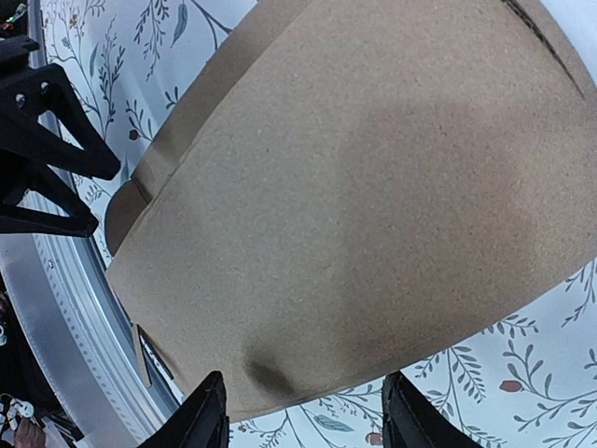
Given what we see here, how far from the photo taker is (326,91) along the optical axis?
70 mm

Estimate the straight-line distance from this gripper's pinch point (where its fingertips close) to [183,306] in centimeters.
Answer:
5.1

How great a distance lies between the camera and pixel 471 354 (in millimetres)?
116

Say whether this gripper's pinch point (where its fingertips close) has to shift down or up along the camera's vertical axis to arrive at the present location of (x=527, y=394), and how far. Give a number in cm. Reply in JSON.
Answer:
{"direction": "down", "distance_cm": 2.7}

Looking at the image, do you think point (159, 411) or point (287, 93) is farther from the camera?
point (159, 411)

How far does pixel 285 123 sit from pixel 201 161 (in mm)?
30

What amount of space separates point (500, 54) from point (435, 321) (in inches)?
2.46

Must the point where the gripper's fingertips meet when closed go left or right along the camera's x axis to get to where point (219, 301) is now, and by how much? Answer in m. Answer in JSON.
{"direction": "left", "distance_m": 0.027}

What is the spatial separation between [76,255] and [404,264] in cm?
29.9

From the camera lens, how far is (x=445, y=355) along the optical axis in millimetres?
121

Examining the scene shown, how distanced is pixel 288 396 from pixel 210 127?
88 mm

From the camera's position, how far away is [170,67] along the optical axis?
0.156 meters

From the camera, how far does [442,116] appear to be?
0.060 meters

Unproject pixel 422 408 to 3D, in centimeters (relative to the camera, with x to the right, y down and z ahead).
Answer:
(3.1, 4.7, 6.6)

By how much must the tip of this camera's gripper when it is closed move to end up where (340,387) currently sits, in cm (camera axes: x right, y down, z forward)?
(1.1, -0.4, -0.8)

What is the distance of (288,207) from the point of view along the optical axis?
8.1 cm

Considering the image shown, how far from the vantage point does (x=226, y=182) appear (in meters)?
0.088

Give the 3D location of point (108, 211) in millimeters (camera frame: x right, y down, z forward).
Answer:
(-108, -6, 157)

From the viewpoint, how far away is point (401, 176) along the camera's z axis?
6.7 centimetres

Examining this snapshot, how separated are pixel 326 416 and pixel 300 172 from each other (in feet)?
0.482

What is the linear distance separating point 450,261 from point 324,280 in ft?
0.104

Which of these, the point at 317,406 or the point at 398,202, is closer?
the point at 398,202

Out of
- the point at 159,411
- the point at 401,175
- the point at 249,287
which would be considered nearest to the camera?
the point at 401,175

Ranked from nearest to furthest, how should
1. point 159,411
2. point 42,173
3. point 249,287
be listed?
point 249,287 < point 42,173 < point 159,411

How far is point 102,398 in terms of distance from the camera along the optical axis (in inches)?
12.42

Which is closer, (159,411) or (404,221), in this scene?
(404,221)

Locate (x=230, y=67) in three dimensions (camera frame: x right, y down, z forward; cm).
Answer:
(-3.3, -7.4, 13.8)
